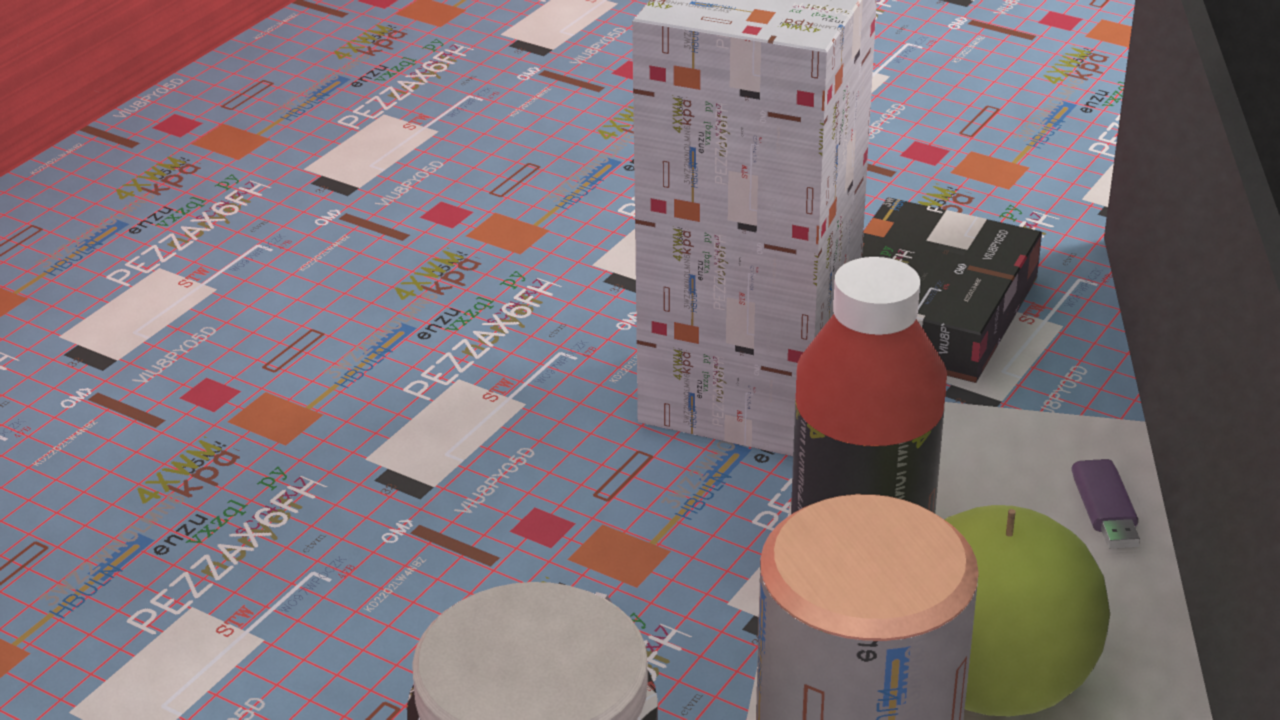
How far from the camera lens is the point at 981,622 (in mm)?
736

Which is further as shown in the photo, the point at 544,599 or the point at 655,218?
the point at 655,218

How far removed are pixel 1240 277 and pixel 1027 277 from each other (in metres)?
0.245

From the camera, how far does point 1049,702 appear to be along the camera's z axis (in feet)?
2.469

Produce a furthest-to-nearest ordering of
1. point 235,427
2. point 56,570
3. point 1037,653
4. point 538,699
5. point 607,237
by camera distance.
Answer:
point 607,237 → point 235,427 → point 56,570 → point 1037,653 → point 538,699

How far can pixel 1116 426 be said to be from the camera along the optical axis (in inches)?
36.04

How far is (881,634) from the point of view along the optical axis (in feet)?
2.093

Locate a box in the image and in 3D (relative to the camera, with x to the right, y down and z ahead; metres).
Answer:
(743,202), at (0.040, -0.061, 0.839)

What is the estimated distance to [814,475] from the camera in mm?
799

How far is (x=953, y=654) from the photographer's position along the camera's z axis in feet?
2.151

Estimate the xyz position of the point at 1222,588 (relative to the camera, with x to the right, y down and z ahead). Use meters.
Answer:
(0.203, 0.080, 0.763)

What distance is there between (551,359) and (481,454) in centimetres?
7.3

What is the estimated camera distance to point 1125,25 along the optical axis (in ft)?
4.002

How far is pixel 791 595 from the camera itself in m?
0.649

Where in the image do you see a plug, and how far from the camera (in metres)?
(1107, 502), 0.862 metres

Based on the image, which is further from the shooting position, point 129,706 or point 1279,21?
point 1279,21

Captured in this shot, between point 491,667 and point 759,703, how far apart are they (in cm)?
9.3

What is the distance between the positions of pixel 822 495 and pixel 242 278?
34.4 centimetres

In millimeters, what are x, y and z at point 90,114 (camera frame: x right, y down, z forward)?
(-286, -128, 1138)
